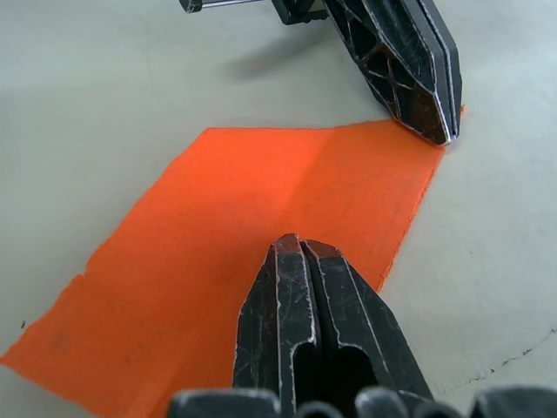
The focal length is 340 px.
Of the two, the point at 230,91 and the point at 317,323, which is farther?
the point at 230,91

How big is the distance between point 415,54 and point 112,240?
0.113 metres

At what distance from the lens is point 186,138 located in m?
0.126

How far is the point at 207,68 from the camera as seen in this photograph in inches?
5.58

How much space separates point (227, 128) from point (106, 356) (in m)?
0.084

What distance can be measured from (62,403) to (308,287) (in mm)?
68

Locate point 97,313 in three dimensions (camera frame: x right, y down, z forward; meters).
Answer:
(-0.051, 0.030, 0.094)

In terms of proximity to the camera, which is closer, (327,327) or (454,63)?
(327,327)

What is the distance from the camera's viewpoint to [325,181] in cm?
11.7

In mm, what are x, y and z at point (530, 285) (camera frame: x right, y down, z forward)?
(73, 23, 98)

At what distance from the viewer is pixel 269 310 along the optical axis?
63 mm

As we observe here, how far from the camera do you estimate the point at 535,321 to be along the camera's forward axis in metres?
0.093

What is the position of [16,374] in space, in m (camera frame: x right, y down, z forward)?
(-0.065, 0.042, 0.084)

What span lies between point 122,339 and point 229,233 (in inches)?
1.63

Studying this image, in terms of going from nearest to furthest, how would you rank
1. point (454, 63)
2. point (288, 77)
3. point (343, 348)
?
1. point (343, 348)
2. point (454, 63)
3. point (288, 77)

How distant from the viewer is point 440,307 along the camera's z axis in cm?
9.4

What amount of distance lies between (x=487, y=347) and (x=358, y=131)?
79 mm

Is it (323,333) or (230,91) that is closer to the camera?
(323,333)

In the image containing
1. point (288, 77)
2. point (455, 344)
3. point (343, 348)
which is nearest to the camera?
point (343, 348)

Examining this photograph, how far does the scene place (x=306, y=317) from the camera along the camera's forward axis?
0.062 meters

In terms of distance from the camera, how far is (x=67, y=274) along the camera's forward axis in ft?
0.321

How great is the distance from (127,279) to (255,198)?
4.7 cm

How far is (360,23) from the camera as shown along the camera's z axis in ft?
0.395
